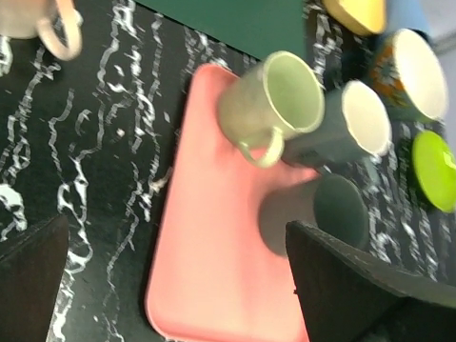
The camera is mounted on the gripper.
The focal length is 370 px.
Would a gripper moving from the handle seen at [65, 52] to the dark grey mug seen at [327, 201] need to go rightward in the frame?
yes

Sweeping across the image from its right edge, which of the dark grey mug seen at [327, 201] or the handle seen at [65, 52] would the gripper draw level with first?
the dark grey mug

